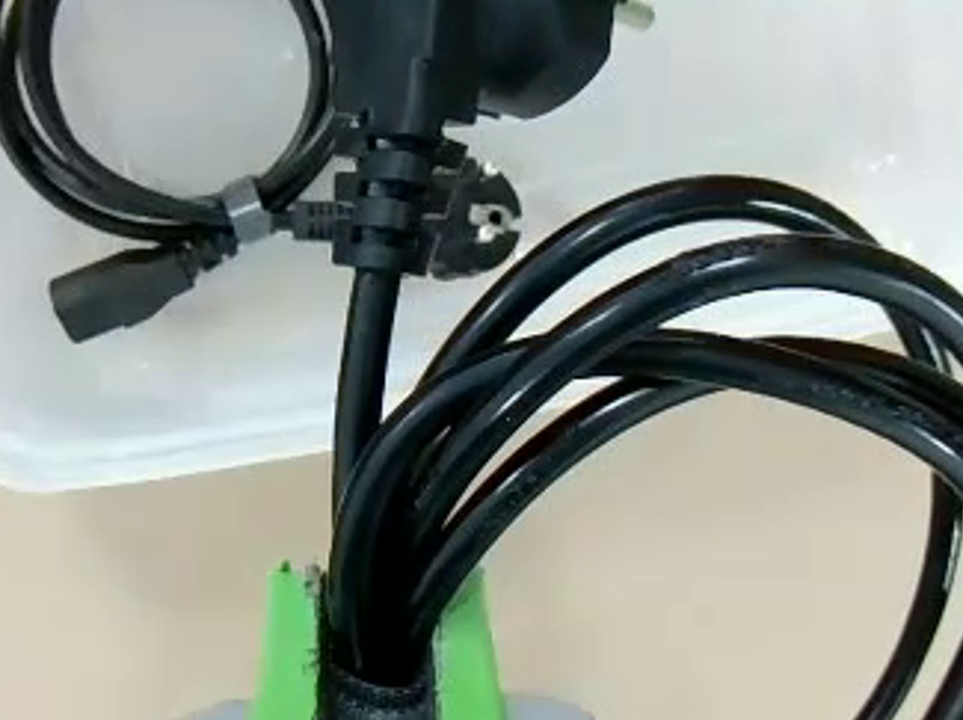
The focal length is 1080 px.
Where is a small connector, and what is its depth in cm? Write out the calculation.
Location: (120, 291)
Edges: (55, 313), (218, 259)
Size in pixels = sqrt((218 - 55)**2 + (313 - 259)**2) = 172 px
Real size ~ 5.6 cm
Distance = focal length * real size / size in pixels = 1080 * 5.6 / 172 = 35.2 cm
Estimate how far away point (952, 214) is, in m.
0.29
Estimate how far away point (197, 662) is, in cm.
40.9
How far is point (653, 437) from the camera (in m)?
0.38
